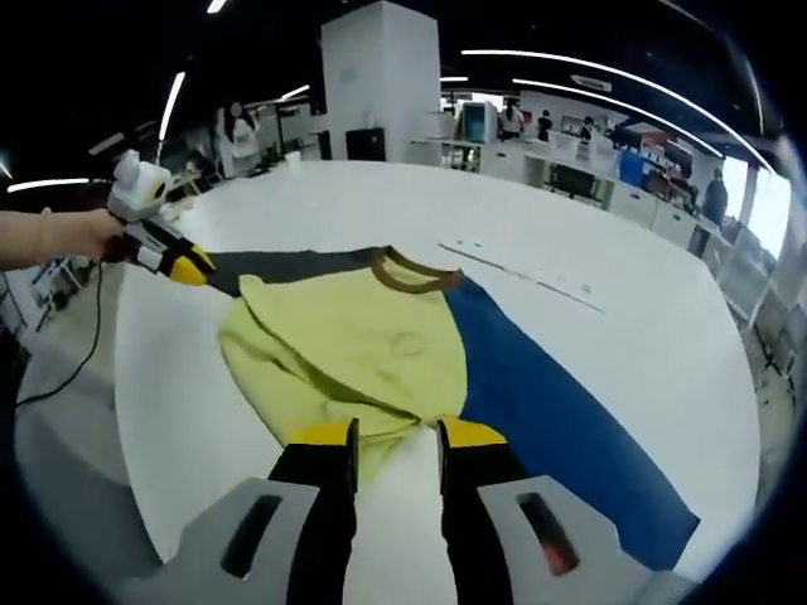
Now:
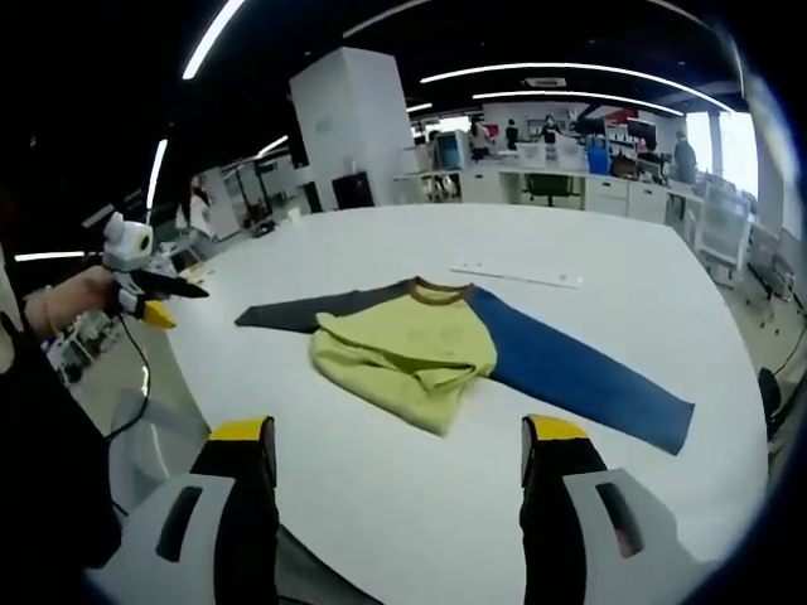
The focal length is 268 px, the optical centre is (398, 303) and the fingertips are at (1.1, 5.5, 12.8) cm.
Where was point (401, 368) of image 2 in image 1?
[315, 385]
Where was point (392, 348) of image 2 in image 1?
[308, 350]
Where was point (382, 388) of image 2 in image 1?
[279, 409]
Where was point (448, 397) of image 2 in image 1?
[367, 454]
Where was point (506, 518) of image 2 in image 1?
out of view
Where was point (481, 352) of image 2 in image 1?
[442, 386]
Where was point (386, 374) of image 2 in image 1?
[294, 387]
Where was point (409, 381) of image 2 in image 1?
[317, 408]
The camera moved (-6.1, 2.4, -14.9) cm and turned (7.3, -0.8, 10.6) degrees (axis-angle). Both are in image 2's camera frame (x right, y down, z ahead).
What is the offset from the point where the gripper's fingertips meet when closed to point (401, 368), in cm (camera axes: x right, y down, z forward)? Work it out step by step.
Same point in image 1: (315, 385)
Lens distortion: small
Without the rotation = (315, 385) rotated by (-7.3, 0.8, -10.6) degrees = (335, 438)
Disparity in y = 438 - 368 = 70 px
Pixels from centre = 438 - 303 = 135 px
Depth = (focal length * move down - pixels from centre * move ahead) / disparity = (268 * 2.4 - 135 * (-14.9)) / 70 = (643.2 - (-2011.5)) / 70 = 2654.7 / 70 = 37.9 cm
Right of the camera: about 0.5 cm
Down from the camera: about 9.5 cm
From the fingertips = (right, down, depth) - fingertips = (0.5, 9.5, 37.9) - (1.1, 5.5, 12.8) = (-0.6, 4.0, 25.1) cm
Between the fingers? no
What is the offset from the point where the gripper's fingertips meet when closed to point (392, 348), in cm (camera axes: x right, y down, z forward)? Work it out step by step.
Same point in image 1: (308, 350)
Lens distortion: small
Without the rotation = (308, 350) rotated by (-7.3, 0.8, -10.6) degrees = (323, 402)
Disparity in x = 323 - 392 = -69 px
Pixels from centre = 323 - 398 = -75 px
Depth = (focal length * move right - pixels from centre * move ahead) / disparity = (268 * (-6.1) - (-75) * (-14.9)) / (-69) = (-1634.8 - 1117.5) / (-69) = -2752.3 / (-69) = 39.9 cm
Right of the camera = (x - centre x) * depth / focal length = (392 - 398) * 39.9 / 268 = -0.9 cm
Down from the camera = (y - centre y) * depth / focal length = (348 - 303) * 39.9 / 268 = 6.7 cm
From the fingertips = (right, down, depth) - fingertips = (-0.9, 6.7, 39.9) - (1.1, 5.5, 12.8) = (-2.0, 1.2, 27.1) cm
Between the fingers? no
